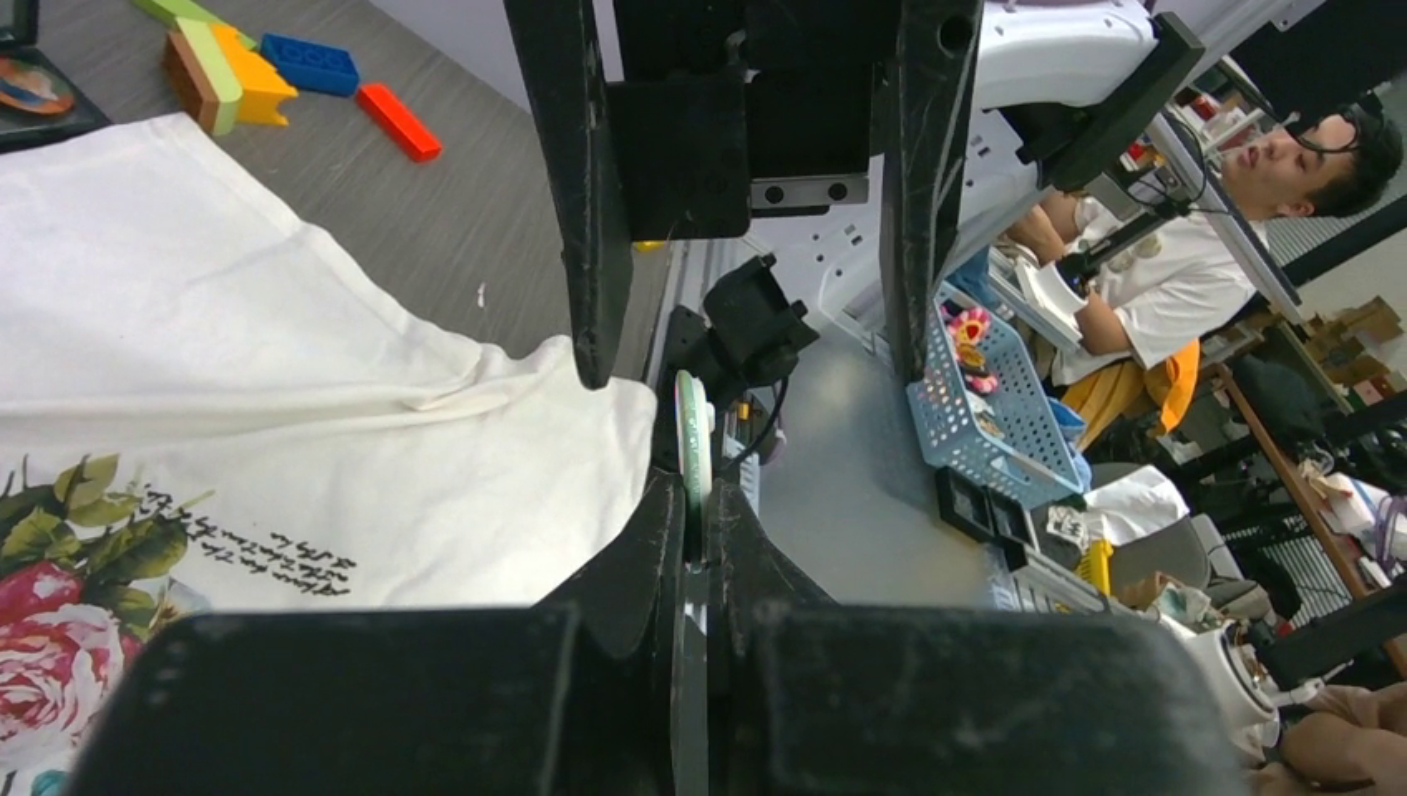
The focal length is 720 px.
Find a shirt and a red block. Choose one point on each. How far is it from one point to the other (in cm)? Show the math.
Shirt: pixel (1175, 291), depth ≈ 153.0 cm
Red block: pixel (379, 100), depth ≈ 60.6 cm
Offset across the image ≈ 129.2 cm
Depth offset = 153.0 - 60.6 = 92.4 cm
Total distance = sqrt(offset across the image^2 + depth offset^2) = sqrt(129.2^2 + 92.4^2) = 158.8 cm
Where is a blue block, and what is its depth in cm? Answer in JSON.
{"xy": [314, 65], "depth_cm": 56.8}
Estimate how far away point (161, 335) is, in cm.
40.2
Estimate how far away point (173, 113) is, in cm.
48.7
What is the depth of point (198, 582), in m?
0.349
